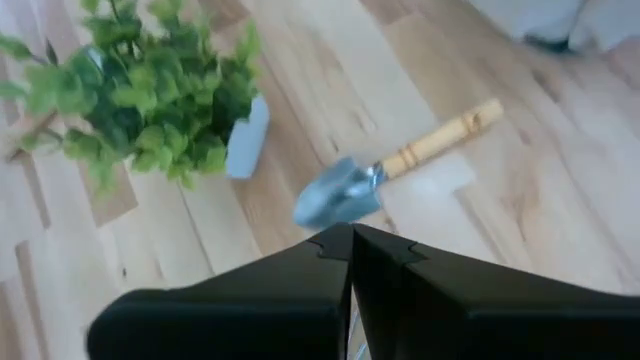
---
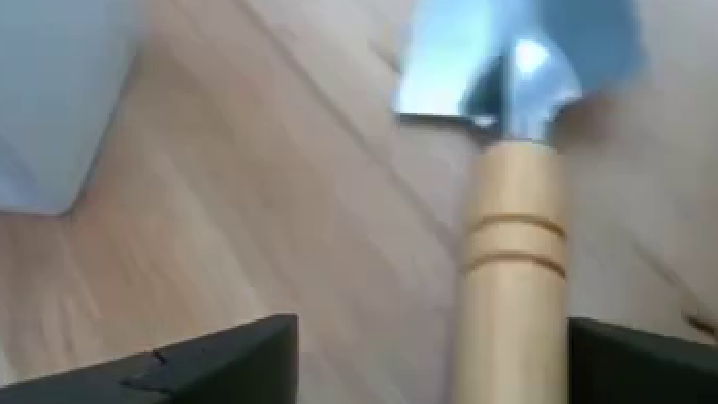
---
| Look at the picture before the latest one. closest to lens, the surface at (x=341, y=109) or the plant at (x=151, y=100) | the plant at (x=151, y=100) |
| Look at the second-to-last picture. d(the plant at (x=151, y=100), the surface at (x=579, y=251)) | 27.6 cm |
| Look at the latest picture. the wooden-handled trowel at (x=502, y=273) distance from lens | 9.7 cm |
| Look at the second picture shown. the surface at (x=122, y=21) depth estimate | 13.6 cm |
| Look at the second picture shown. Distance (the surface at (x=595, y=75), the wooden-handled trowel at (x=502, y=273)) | 4.6 cm |
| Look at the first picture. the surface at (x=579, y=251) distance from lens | 22.3 cm |
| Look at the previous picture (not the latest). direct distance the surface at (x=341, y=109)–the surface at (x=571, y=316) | 24.6 cm |
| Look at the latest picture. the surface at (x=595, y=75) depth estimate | 12.0 cm |
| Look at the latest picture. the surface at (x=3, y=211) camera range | 12.5 cm |
